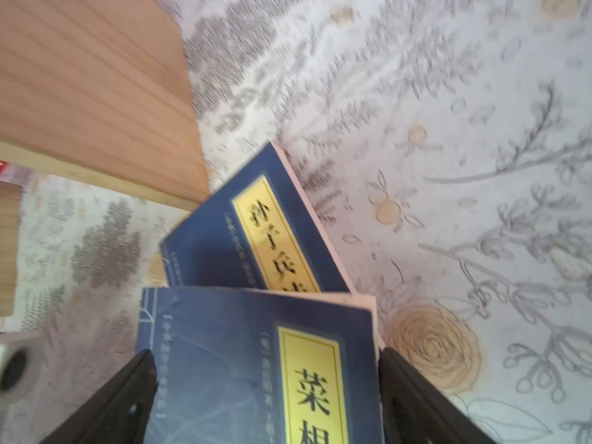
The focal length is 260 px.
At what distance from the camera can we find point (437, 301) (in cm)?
13.3

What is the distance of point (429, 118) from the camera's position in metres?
0.148

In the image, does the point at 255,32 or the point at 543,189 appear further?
the point at 255,32

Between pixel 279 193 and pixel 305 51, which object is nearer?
pixel 279 193

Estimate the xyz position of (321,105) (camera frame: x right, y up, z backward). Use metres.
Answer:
(0.016, 0.074, -0.176)

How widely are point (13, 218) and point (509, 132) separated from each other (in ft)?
1.956

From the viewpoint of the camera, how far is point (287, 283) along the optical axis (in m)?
0.148

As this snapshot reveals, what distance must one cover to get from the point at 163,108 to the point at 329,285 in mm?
171

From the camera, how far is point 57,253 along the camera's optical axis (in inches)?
11.75

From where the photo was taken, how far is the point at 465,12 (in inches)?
5.91

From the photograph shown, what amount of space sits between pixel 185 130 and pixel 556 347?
9.66 inches

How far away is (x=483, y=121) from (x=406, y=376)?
0.122 meters

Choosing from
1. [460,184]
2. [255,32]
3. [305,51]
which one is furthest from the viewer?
[255,32]

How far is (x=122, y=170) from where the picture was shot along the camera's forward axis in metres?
0.134

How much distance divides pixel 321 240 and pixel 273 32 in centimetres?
16.7

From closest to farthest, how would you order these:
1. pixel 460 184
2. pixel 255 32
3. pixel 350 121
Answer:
1. pixel 460 184
2. pixel 350 121
3. pixel 255 32

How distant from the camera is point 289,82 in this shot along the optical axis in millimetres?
191

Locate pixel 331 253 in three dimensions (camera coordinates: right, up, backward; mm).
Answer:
(18, -16, -142)

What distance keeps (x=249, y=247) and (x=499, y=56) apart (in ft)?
0.535

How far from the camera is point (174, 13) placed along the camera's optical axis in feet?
0.876

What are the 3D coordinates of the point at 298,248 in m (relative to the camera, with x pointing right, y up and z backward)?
(0.000, -0.014, -0.148)

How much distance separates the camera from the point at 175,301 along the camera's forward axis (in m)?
0.138

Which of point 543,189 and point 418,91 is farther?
point 418,91
